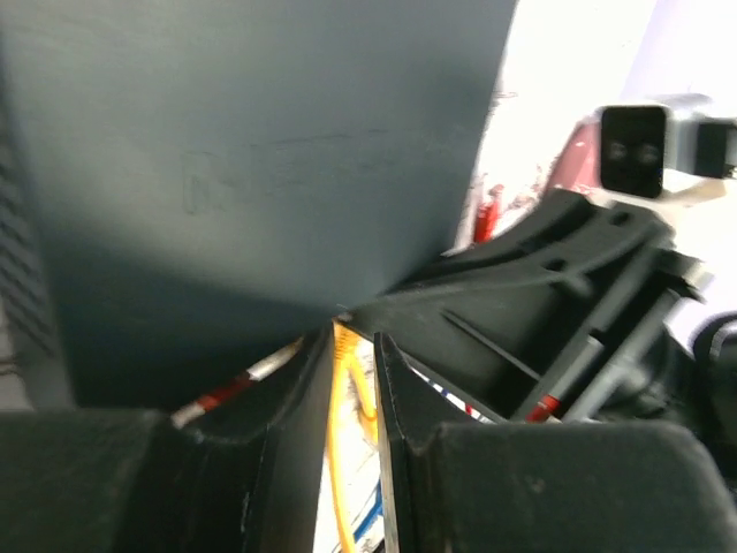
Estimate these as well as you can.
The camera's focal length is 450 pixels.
**Question:** Work out how far pixel <42, 399> is from the camera's viewpoint. Answer in metres.
**Answer:** 0.086 meters

**Question:** Distance, pixel <98, 180> to pixel <552, 323>? Answer in metres.
**Answer:** 0.164 meters

**Question:** What distance separates pixel <98, 180> from the camera? Answer in metres.
**Answer:** 0.063 meters

**Question:** which of pixel <124, 330> and pixel <552, 323> does the camera see from farther away
**Answer:** pixel <552, 323>

**Question:** Estimate how far from the lens pixel <364, 139> is. Answer in metres.
**Answer:** 0.112 meters

**Question:** how far away is pixel <601, 272> from the camera in this shot
Answer in metres.
**Answer:** 0.175 meters

**Question:** Could you work out the distance between pixel <382, 272> and pixel <601, 272>? Answer in metres.
**Answer:** 0.089 meters

**Question:** Find the depth of pixel <382, 272>. Answer in metres.
**Answer:** 0.153 meters

